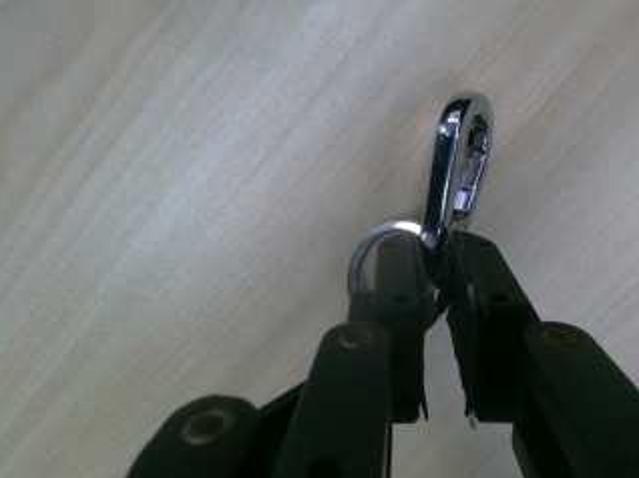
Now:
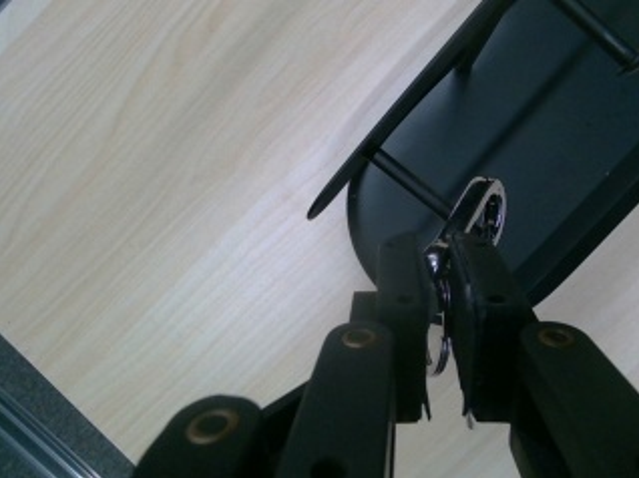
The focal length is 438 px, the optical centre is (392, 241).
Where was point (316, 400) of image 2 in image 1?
on the gripper
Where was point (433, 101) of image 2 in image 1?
out of view
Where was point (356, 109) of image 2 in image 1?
out of view
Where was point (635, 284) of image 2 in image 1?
out of view
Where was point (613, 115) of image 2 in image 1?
out of view
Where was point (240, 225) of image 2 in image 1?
out of view
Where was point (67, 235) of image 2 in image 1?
out of view
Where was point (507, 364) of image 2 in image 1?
on the gripper
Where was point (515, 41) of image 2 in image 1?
out of view
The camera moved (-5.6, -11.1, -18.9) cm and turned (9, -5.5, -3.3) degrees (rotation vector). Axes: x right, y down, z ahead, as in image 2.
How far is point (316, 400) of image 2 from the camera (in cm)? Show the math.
Match in image 1: it moves with the camera, so can't triangulate
Depth by eye ≈ 5.8 cm
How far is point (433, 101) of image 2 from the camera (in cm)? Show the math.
Match in image 1: out of view, so can't triangulate
Depth by eye ≈ 29.6 cm
